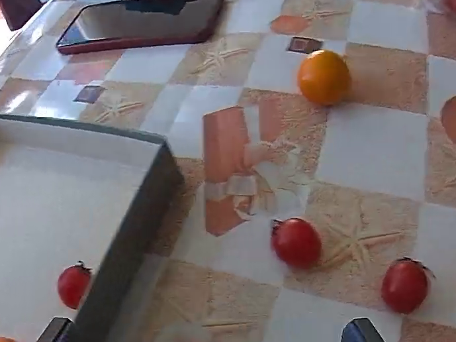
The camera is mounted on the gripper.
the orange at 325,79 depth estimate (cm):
23
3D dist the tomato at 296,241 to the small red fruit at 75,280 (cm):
11
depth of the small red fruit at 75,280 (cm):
20
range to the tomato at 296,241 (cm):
19
